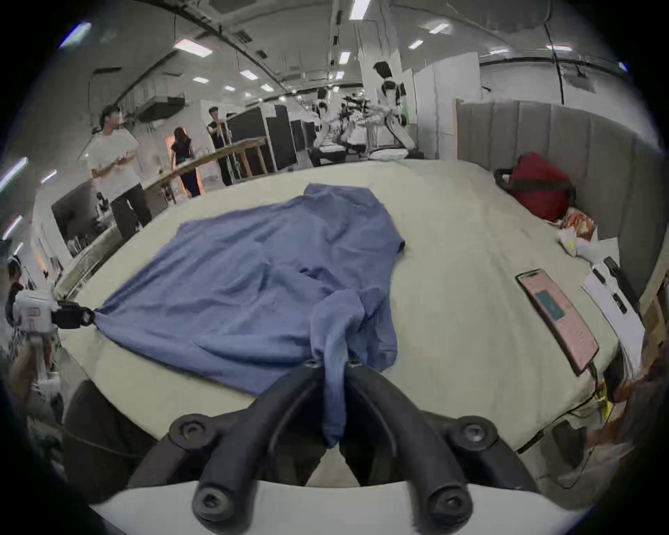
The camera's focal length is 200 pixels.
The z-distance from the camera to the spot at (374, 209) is 15.1 in.
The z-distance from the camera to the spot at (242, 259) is 12.5 in.
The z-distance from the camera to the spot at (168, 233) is 22.8 in.
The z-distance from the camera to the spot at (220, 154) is 58.7 in.
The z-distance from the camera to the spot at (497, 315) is 6.8 in.
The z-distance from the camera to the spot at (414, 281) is 9.2 in.
